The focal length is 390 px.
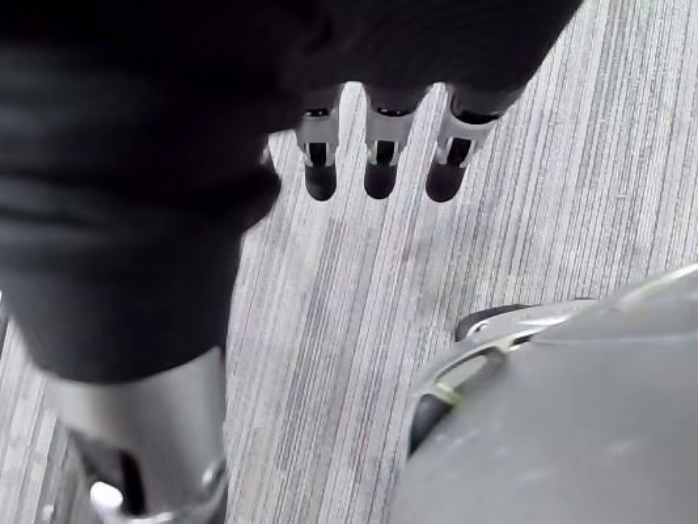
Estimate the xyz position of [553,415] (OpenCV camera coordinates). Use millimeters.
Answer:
(59, 45, 120)

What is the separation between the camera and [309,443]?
607mm

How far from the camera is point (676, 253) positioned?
20.49 inches

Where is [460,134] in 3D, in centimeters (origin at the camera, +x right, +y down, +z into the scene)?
(3.7, -4.3, 13.8)

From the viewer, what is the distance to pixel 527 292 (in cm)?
56.2

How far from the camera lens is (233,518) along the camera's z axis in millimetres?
618

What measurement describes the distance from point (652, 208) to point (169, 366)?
63.6cm

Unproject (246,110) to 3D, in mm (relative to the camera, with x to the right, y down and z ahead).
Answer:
(-13, -20, 51)

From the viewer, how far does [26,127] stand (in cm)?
4.1

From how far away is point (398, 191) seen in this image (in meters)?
0.638

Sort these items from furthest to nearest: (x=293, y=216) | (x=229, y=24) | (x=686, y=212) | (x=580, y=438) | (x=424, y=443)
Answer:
1. (x=293, y=216)
2. (x=686, y=212)
3. (x=424, y=443)
4. (x=580, y=438)
5. (x=229, y=24)

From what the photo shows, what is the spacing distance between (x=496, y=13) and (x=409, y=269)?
55.1cm

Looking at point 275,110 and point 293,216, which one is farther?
point 293,216

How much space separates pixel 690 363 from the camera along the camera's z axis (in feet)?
0.361

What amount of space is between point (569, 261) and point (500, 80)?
0.538m

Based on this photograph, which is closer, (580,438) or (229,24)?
(229,24)

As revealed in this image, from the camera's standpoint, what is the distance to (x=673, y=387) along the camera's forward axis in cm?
10.6

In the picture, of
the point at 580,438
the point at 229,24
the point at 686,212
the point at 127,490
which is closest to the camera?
the point at 229,24

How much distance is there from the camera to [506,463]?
11.6 cm

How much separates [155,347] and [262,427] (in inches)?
25.20

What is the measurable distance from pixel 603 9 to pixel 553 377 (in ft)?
2.210

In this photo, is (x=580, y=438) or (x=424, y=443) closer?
(x=580, y=438)

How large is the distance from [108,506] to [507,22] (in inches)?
4.35
